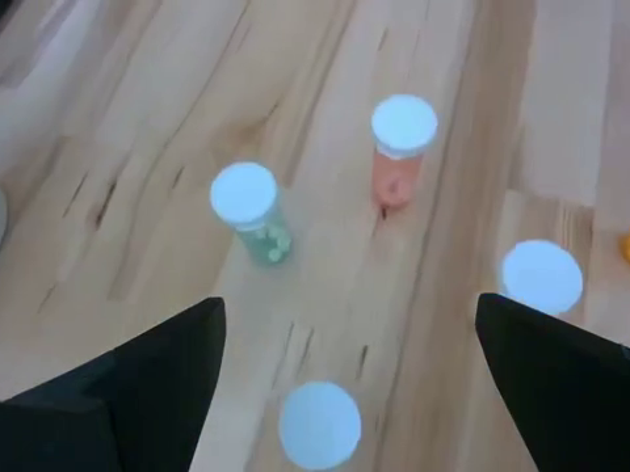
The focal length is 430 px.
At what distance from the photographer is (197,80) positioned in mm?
268

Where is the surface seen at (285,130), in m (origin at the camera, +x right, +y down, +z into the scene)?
(-0.017, -0.062, 0.249)

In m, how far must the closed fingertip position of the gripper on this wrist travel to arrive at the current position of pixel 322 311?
0.101

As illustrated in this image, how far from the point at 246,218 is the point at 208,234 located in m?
0.074

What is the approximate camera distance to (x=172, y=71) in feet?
0.894

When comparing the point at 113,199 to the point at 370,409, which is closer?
the point at 370,409

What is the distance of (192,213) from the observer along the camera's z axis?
0.235 meters

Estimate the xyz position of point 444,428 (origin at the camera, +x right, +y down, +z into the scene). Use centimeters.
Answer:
(5.7, 8.5, 18.6)

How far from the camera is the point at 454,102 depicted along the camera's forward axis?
24.6cm

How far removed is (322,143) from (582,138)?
5.57 inches

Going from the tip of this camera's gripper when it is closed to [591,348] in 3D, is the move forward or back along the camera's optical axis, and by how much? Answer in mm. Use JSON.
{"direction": "back", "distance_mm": 37}

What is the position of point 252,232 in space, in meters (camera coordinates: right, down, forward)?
(-0.025, -0.001, 0.172)

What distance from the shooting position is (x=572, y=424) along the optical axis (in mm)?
72

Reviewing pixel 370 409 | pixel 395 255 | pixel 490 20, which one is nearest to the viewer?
pixel 370 409

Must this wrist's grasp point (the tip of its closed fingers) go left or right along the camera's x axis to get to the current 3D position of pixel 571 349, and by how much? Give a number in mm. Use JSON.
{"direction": "right", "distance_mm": 35}

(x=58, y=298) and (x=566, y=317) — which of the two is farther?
(x=58, y=298)

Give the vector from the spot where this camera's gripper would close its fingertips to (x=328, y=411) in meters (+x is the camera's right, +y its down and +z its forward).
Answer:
(-0.004, 0.036, 0.025)

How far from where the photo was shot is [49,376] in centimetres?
20.8

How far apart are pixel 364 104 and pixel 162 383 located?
0.214 m

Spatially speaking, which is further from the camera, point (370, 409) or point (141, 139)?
point (141, 139)

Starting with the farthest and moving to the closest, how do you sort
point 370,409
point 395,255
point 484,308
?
point 395,255, point 370,409, point 484,308

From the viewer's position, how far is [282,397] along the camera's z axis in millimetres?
196

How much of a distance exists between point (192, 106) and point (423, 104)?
0.492ft

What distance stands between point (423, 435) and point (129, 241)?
0.584 feet

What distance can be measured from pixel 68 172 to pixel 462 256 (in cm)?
23.0

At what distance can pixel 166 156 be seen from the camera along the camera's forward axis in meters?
0.250

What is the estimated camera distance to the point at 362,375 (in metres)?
0.197
